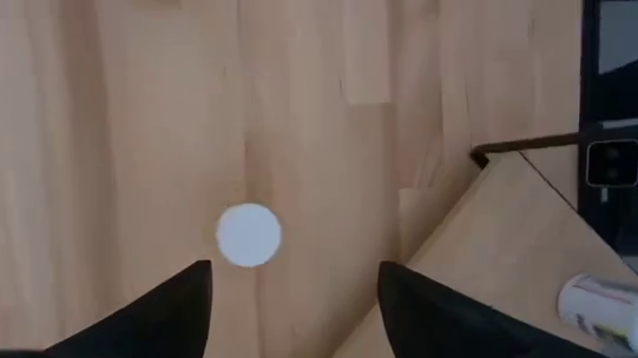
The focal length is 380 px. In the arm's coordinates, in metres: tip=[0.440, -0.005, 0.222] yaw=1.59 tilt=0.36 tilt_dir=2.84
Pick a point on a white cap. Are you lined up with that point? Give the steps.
White cap: at (249, 234)
Where the gripper would land: (254, 241)
Error right in the picture ≈ -0.004 m
Error up in the picture ≈ 0.005 m
Picture right, in the arm's axes = (cos(yaw), sin(yaw)) = (cos(1.59), sin(1.59)) = (-0.019, 1.000)
Picture up, in the arm's axes = (-sin(yaw), cos(yaw)) = (-1.000, -0.019)
Move = error right × picture right + error up × picture up = -0.004 × (-0.019, 1.000) + 0.005 × (-1.000, -0.019) = (-0.005, -0.004) m
Goal = tip + move = (0.440, -0.005) + (-0.005, -0.004) = (0.435, -0.009) m
Distance to move = √((-0.005)² + (-0.004)²) = 0.006 m
Lined up (within 0.02 m)? 0.006 < 0.02, so yes
